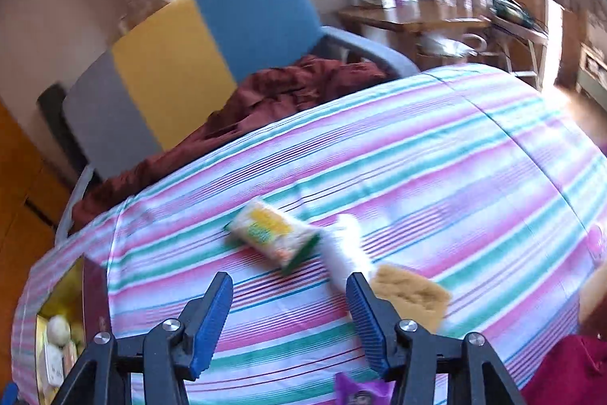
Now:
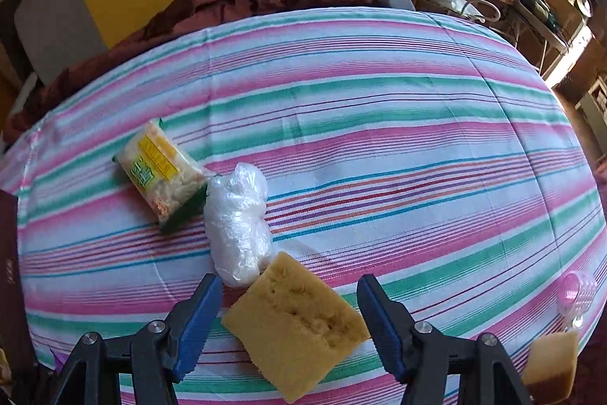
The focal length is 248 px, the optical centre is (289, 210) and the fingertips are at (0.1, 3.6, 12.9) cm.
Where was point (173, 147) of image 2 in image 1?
[280, 214]
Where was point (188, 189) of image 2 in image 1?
[302, 240]
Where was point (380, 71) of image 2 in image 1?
[410, 135]
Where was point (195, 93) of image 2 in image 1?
[281, 176]
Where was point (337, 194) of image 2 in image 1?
[404, 225]
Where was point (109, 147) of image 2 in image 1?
[213, 222]
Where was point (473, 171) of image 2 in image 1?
[491, 184]
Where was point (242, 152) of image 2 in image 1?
[333, 211]
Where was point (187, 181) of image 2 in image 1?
[300, 234]
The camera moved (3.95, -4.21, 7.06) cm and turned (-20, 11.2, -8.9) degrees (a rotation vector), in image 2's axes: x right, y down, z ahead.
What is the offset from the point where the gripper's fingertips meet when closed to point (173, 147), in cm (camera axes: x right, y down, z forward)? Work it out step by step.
In image 1: (280, 214)
Lens distortion: too large to triangulate
Depth ~ 17.3 cm
Right of the camera ~ -9.0 cm
Down from the camera ~ -4.9 cm
From the fingertips = (right, down, depth) - fingertips = (-9.0, -4.9, 17.3) - (0.1, 3.6, 12.9) = (-9.1, -8.5, 4.4) cm
Between the fingers? no
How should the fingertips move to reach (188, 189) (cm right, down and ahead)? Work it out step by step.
In image 1: (302, 240)
Lens distortion: too large to triangulate
Depth ~ 16.4 cm
Right of the camera ~ -7.1 cm
Down from the camera ~ -1.5 cm
From the fingertips = (right, down, depth) - fingertips = (-7.1, -1.5, 16.4) - (0.1, 3.6, 12.9) = (-7.2, -5.1, 3.5) cm
Between the fingers? no
